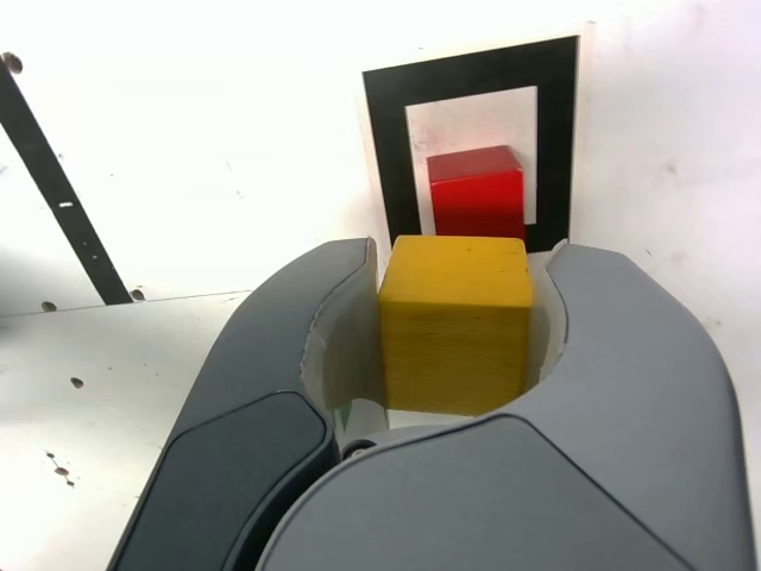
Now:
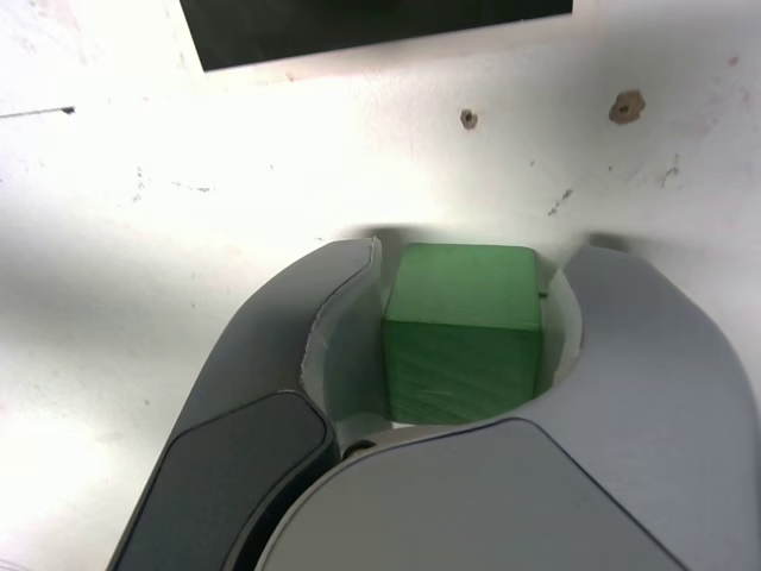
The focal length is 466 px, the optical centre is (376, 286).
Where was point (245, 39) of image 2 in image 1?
hidden
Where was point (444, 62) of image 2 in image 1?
hidden
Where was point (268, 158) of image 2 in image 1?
hidden
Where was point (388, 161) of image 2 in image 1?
hidden
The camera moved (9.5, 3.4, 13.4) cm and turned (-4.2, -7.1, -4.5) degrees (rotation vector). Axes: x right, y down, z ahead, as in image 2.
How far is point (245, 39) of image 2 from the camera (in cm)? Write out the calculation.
Same point in image 1: hidden, so can't triangulate
Estimated depth ≈ 12.4 cm
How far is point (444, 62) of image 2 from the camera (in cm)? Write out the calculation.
Same point in image 1: hidden, so can't triangulate
Estimated depth ≈ 11.7 cm
